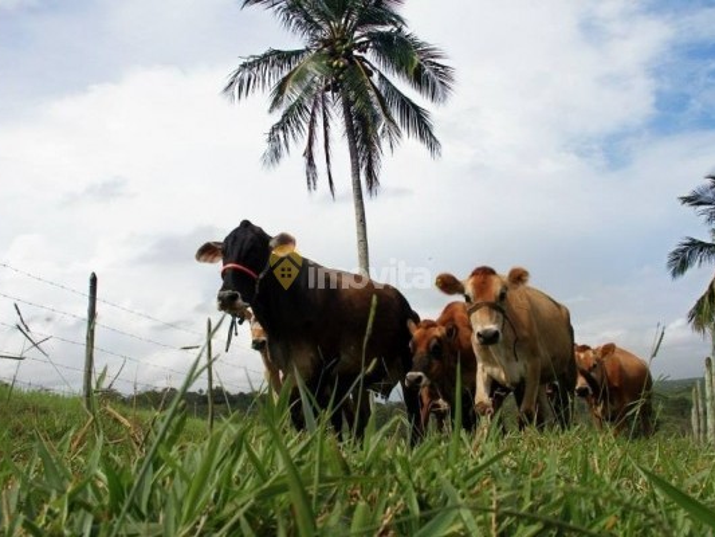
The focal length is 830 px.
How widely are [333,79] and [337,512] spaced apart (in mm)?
22046

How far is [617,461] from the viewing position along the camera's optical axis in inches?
104

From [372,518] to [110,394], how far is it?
135cm

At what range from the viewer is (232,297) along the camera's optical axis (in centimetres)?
635

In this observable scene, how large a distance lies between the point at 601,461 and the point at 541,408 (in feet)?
17.1

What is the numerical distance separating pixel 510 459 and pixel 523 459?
378mm

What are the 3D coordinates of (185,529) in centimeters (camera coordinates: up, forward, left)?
(-39, 124, 26)

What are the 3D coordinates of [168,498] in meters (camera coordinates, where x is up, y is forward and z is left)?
(-0.39, 1.41, 0.32)

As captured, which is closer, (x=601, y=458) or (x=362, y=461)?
(x=362, y=461)

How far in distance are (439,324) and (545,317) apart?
145cm

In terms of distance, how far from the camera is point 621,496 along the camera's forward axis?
1903 millimetres

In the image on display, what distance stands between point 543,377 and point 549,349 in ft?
1.38

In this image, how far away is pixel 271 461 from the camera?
5.99 feet

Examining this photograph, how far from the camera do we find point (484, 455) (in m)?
2.41

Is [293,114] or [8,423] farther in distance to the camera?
[293,114]

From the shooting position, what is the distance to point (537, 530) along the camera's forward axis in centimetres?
150

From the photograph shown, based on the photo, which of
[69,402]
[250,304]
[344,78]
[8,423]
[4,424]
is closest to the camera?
[4,424]

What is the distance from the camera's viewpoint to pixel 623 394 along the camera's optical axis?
1221 centimetres

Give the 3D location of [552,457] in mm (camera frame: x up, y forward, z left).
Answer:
(-498, 2198, -514)

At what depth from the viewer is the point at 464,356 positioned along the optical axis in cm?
838

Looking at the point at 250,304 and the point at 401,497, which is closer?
the point at 401,497

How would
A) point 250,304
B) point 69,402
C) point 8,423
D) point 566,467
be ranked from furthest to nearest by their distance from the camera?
point 69,402
point 250,304
point 566,467
point 8,423

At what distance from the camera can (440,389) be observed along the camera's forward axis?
7.81m
